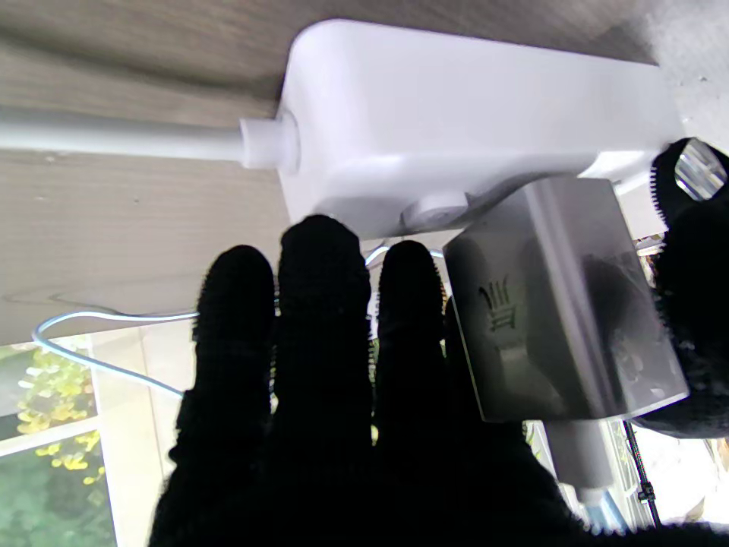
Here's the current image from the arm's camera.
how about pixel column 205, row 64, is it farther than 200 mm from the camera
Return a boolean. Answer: False
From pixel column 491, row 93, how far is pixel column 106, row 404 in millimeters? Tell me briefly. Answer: It's about 446 mm.
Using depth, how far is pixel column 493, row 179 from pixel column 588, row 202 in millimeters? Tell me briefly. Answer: It comes to 23 mm.
